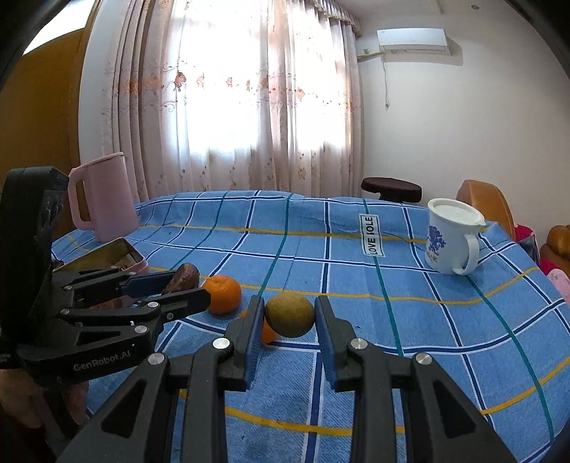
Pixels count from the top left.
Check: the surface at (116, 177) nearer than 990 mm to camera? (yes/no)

Yes

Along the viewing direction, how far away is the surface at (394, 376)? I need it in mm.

Approx. 62 mm

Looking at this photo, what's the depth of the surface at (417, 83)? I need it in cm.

Approx. 152.3 cm

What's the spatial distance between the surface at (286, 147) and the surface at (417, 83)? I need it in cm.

Approx. 169.9 cm

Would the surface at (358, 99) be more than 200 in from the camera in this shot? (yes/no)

No

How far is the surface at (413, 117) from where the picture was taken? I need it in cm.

Approx. 173.9 cm

